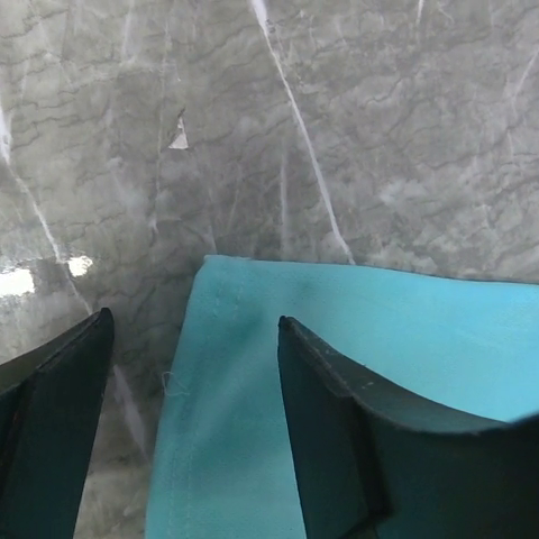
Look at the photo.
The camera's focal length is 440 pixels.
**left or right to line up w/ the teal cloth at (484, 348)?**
right

